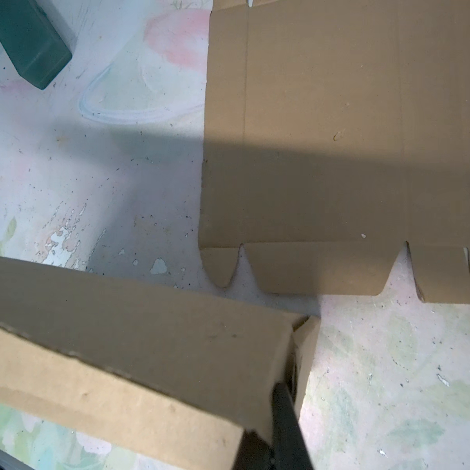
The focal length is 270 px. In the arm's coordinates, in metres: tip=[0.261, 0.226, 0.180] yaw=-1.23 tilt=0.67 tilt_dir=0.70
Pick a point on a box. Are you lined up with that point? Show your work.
Box: pixel (438, 124)
Spot straight below the gripper: (312, 329)
Gap right in the picture ≈ 0.122 m
Gap up in the picture ≈ 0.180 m
Picture right, in the arm's axes = (cos(yaw), sin(yaw)) = (cos(-1.23), sin(-1.23)) = (0.334, -0.942)
Picture up, in the arm's axes = (-sin(yaw), cos(yaw)) = (0.942, 0.334)
Move = gap right * picture right + gap up * picture up = 0.122 * (0.334, -0.942) + 0.180 * (0.942, 0.334) = (0.210, -0.055) m
Goal = tip + move = (0.261, 0.226) + (0.210, -0.055) = (0.471, 0.171) m
Length of the move = sqrt(0.210^2 + (-0.055)^2) = 0.217 m
Lined up (within 0.02 m)? 0.217 >= 0.02, so no
